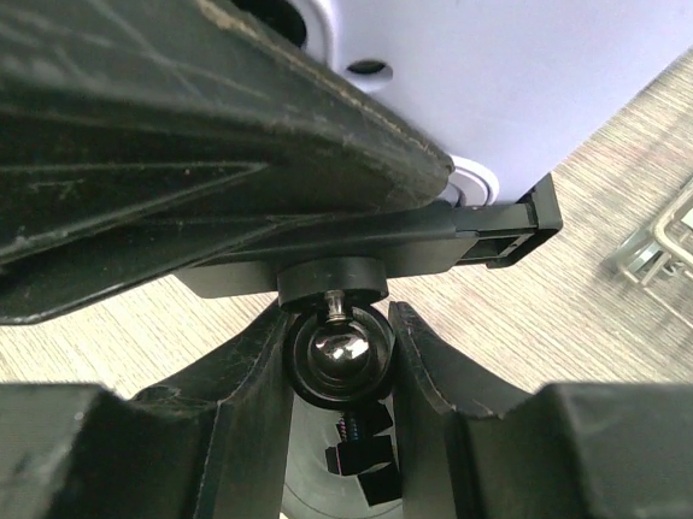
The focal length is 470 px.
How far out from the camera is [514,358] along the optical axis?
277 mm

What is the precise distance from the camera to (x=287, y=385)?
12.4 centimetres

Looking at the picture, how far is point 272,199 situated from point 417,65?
0.028 meters

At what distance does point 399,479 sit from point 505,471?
82 millimetres

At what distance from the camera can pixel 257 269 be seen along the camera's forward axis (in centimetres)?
11.4

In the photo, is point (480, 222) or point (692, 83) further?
point (692, 83)

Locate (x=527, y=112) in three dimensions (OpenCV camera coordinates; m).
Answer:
(0.029, -0.023, 0.074)

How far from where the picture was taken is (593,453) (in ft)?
0.107

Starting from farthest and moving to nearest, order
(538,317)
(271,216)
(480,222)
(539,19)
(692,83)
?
1. (692,83)
2. (538,317)
3. (480,222)
4. (271,216)
5. (539,19)

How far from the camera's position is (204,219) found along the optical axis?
7.7 cm

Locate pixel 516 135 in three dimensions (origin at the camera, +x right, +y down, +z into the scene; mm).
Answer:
(29, -21, 81)

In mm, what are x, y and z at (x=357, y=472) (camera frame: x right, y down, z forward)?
(3, 54, 118)

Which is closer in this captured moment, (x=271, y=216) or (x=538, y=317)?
(x=271, y=216)

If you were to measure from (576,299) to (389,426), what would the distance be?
212 millimetres

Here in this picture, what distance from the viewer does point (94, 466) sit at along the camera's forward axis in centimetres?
3.9

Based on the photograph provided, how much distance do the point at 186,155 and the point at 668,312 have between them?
0.318 metres

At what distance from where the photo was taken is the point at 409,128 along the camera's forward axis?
0.244 ft

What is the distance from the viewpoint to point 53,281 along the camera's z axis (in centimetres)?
7.5

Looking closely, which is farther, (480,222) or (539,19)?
(480,222)

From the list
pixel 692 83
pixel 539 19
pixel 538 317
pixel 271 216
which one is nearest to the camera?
pixel 539 19

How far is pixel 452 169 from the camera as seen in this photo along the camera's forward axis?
0.278ft

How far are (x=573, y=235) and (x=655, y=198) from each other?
0.066 metres
